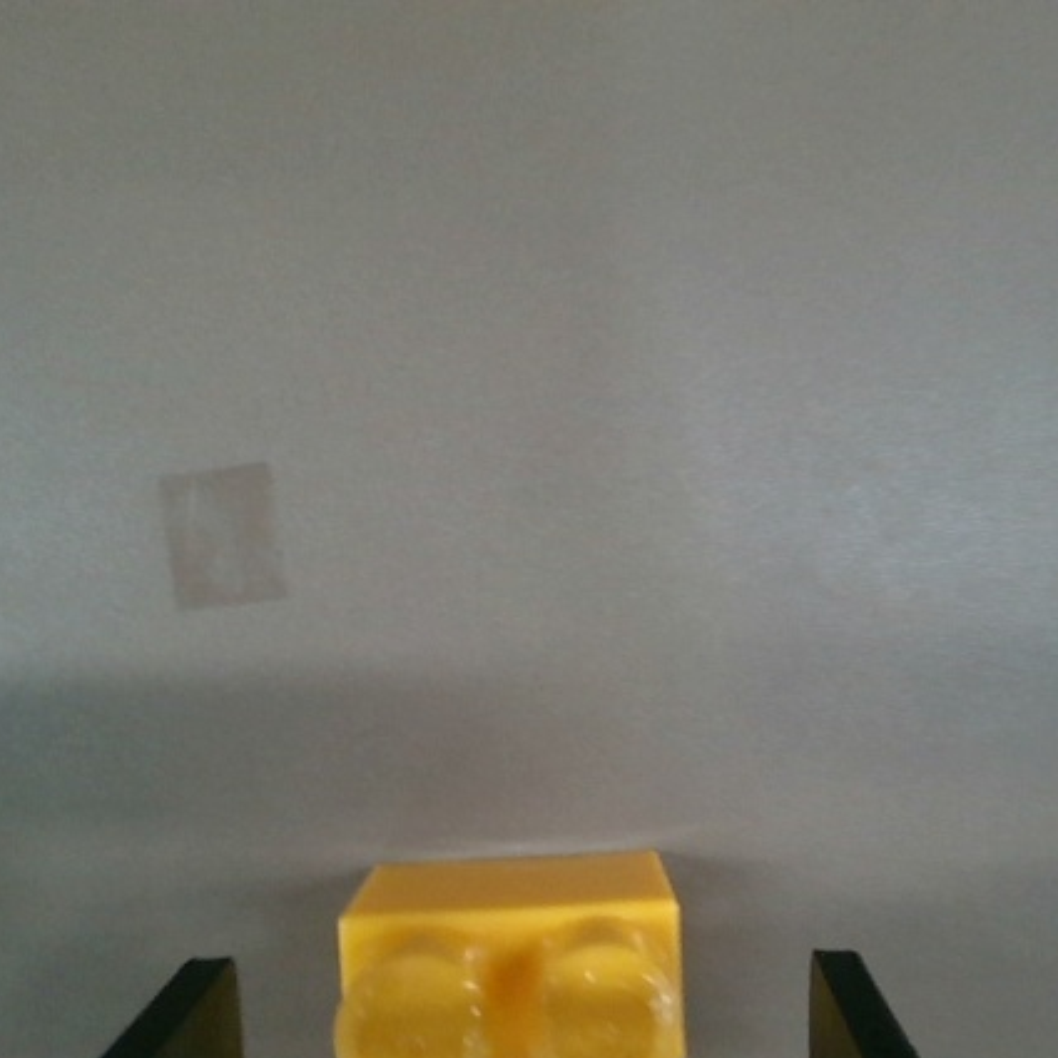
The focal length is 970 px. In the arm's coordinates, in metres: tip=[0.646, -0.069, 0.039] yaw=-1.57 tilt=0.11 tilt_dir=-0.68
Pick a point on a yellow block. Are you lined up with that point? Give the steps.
Yellow block: pixel (491, 964)
Spot straight below the gripper: (529, 958)
Offset right in the picture ≈ -0.007 m
Offset up in the picture ≈ -0.002 m
Picture right, in the arm's axes = (cos(yaw), sin(yaw)) = (cos(-1.57), sin(-1.57)) = (0.001, -1.000)
Picture up, in the arm's axes = (-sin(yaw), cos(yaw)) = (1.000, 0.001)
Move = offset right · picture right + offset up · picture up = -0.007 · (0.001, -1.000) + (-0.002) · (1.000, 0.001) = (-0.002, 0.007) m
Target = tip + move = (0.646, -0.069) + (-0.002, 0.007) = (0.644, -0.062) m
Length of the move = √((-0.002)² + 0.007²) = 0.007 m
Lined up (within 0.02 m)? 0.007 < 0.02, so yes
